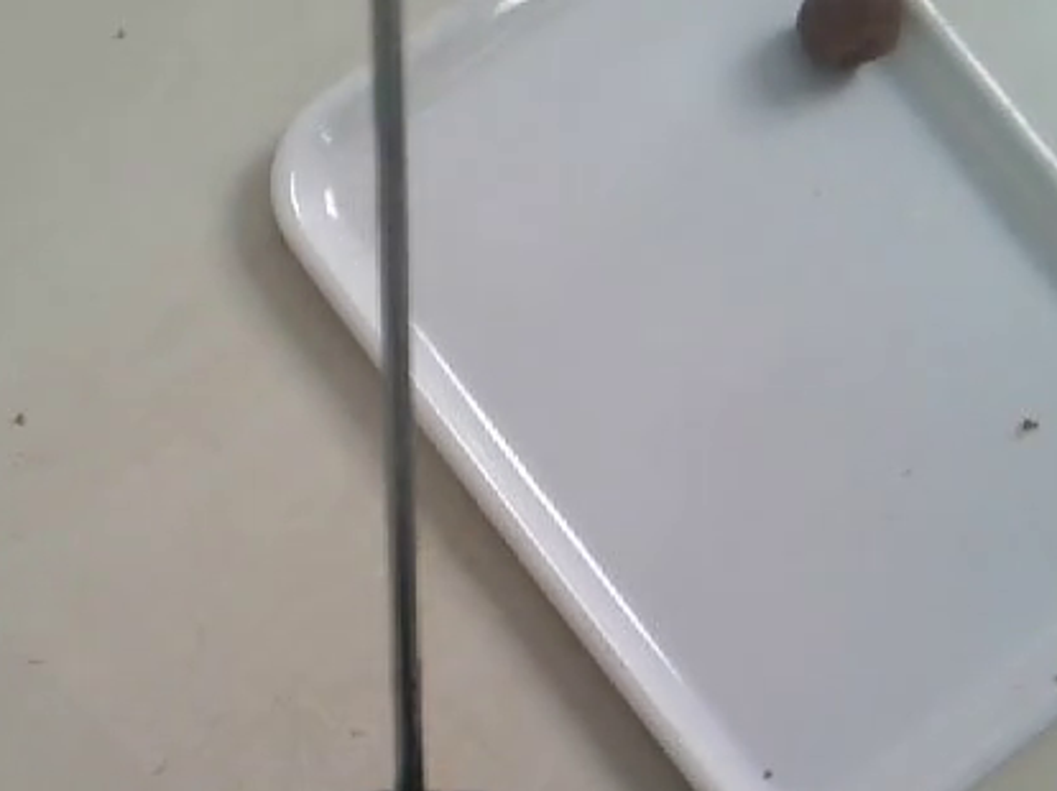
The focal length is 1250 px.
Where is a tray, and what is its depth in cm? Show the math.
Location: (813, 389)
Opposite edges: (513, 548), (1044, 145)
Span in the image = √((1044 − 513)² + (548 − 145)²) = 667 px
True span ≈ 19.3 cm
Distance from the camera = focal length × true span ÷ span in the image = 1250 × 19.3 ÷ 667 = 36.2 cm
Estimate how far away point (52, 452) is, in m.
0.350
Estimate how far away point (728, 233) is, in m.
0.363
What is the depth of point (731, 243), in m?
0.363
